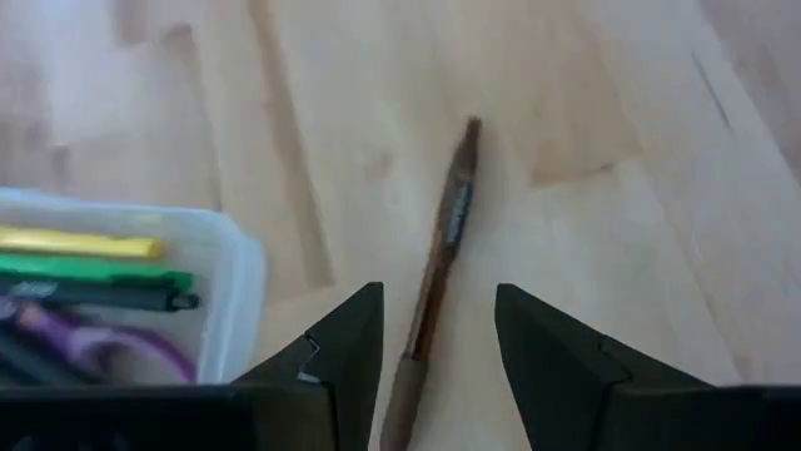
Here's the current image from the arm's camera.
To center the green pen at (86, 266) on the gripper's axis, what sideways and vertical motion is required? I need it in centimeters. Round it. 15 centimeters left, then 2 centimeters down
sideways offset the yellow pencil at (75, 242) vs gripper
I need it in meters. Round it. 0.16 meters left
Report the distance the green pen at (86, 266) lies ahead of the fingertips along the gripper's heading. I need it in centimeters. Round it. ~7 centimeters
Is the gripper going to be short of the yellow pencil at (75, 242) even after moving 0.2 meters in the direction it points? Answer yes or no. no
